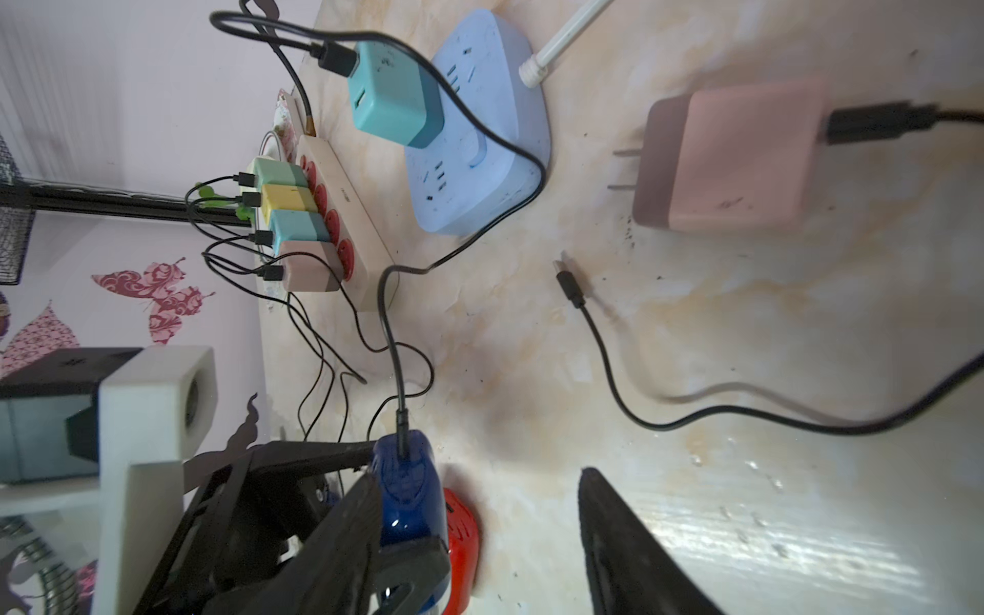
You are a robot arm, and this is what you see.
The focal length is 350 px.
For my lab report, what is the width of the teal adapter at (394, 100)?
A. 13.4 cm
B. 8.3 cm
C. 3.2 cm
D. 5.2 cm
D
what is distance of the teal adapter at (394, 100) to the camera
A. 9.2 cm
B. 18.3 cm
B
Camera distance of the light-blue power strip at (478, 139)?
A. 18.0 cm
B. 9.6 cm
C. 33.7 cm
A
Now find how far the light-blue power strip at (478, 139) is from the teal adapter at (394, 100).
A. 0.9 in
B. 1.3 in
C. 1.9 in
C
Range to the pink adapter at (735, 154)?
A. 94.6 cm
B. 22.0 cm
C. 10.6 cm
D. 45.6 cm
C
